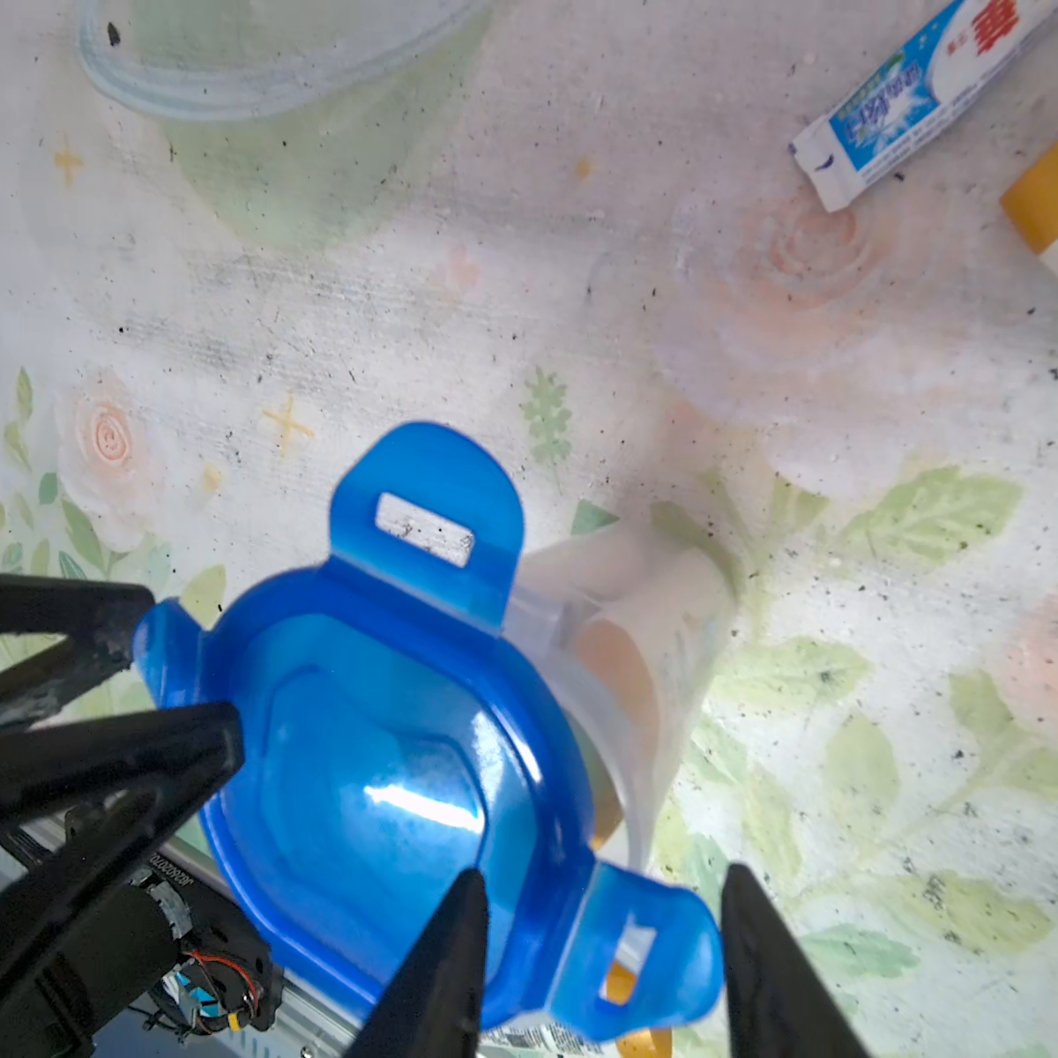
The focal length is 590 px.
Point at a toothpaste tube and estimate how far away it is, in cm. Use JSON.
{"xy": [913, 100], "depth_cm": 17.3}
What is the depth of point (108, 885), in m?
0.099
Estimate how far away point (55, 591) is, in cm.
11.8
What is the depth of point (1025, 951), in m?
0.215
